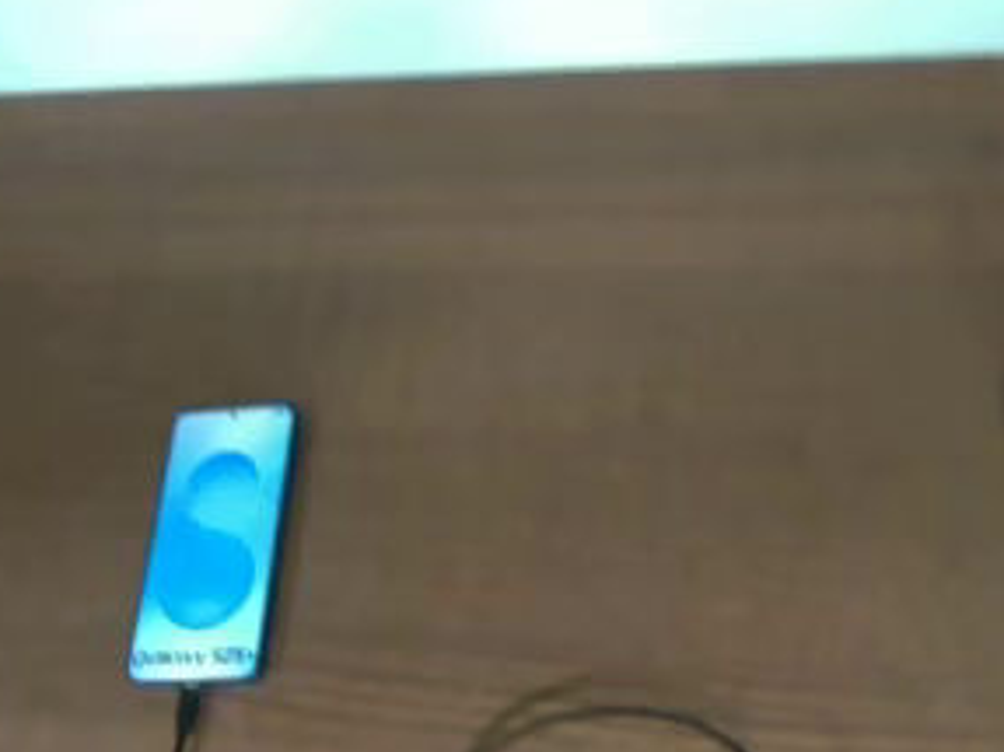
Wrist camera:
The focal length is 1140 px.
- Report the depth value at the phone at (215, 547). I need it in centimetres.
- 60.7 cm.
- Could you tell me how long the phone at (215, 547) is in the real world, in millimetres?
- 155 mm.
